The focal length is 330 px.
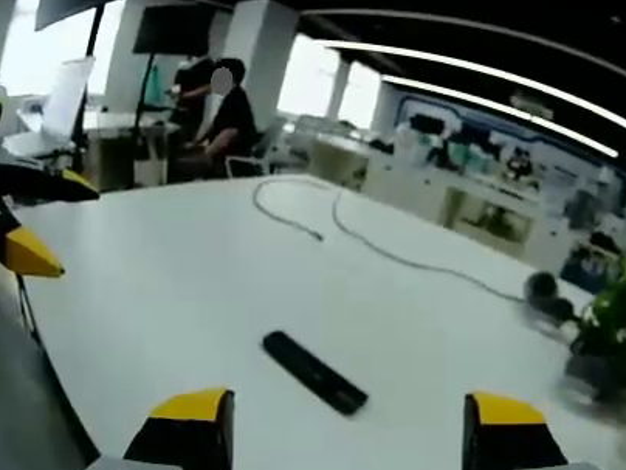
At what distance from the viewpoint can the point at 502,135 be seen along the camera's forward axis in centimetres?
392.9

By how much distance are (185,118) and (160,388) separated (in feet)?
7.474

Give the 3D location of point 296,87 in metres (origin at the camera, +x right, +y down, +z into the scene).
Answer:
(-0.254, -2.004, 4.154)

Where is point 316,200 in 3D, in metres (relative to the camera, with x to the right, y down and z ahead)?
(0.012, -0.112, 1.082)

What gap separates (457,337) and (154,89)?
2082 millimetres

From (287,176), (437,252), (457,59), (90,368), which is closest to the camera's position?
(90,368)

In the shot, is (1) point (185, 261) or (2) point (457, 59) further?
(2) point (457, 59)

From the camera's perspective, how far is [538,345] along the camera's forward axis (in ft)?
1.659

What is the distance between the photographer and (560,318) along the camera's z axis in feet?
1.738

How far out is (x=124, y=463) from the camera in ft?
0.179

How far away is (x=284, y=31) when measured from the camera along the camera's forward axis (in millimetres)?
3305

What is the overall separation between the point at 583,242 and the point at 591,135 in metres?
2.719

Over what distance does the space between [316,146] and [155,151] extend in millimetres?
1420

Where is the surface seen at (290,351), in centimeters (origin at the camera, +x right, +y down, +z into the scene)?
(-3.0, 14.5, 39.1)

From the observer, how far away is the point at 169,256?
0.551 m

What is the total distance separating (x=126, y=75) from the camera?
3103 mm

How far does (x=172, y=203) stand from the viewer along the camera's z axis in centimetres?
78.1

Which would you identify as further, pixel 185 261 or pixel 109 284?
pixel 185 261

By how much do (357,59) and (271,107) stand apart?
1.826 metres

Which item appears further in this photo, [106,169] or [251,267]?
[106,169]

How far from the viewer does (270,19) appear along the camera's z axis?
10.151ft

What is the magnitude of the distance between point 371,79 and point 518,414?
16.635ft

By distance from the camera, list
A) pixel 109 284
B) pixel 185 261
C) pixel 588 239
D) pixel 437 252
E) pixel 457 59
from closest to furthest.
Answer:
pixel 109 284
pixel 185 261
pixel 437 252
pixel 588 239
pixel 457 59
